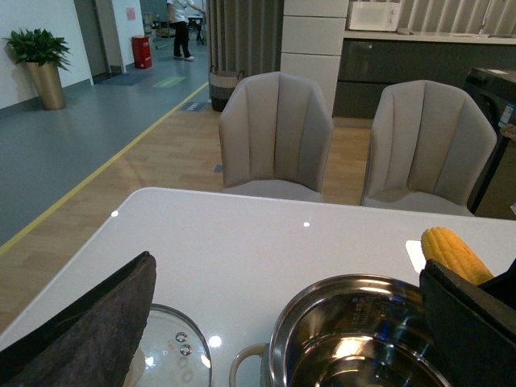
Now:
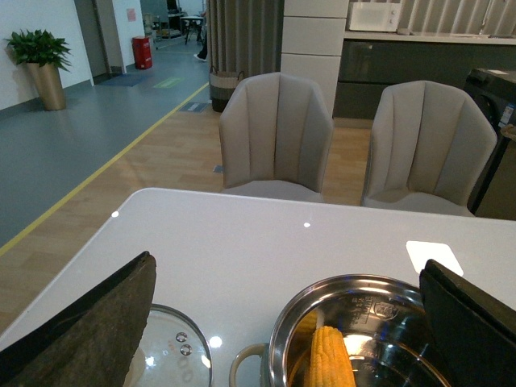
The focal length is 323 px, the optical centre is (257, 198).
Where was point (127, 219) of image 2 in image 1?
[127, 219]
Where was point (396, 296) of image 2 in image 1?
[396, 296]
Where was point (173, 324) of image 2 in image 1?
[173, 324]
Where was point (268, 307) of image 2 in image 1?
[268, 307]
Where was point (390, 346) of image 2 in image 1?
[391, 346]
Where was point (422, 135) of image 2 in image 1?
[421, 134]
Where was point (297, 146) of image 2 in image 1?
[297, 145]
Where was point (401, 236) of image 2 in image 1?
[401, 236]
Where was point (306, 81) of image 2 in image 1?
[306, 81]
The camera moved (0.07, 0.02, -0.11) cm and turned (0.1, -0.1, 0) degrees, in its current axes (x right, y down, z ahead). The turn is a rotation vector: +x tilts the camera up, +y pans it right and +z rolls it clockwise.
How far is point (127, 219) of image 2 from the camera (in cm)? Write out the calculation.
Same point in image 1: (127, 219)
Lens distortion: small
Corrected for the turn = (127, 219) rotated by (-0.1, 0.1, 0) degrees = (128, 220)
Disparity in x = 128 − 127 = 1 px, too small to triangulate
Estimated depth ≈ 74.3 cm
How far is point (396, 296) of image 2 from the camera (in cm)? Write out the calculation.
Same point in image 1: (396, 296)
Lens distortion: small
Corrected for the turn = (396, 296) rotated by (-0.1, 0.1, 0) degrees = (397, 297)
Disparity in x = 397 − 396 = 1 px, too small to triangulate
Estimated depth ≈ 37.6 cm
